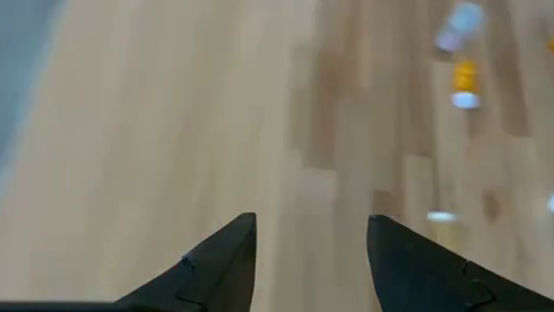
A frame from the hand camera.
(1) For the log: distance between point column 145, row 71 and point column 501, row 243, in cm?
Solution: ~47.5 centimeters.
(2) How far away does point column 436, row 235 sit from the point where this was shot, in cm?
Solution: ~41.6 centimeters.
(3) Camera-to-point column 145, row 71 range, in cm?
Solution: ~45.8 centimeters.
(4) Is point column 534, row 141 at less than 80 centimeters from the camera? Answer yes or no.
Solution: Yes.
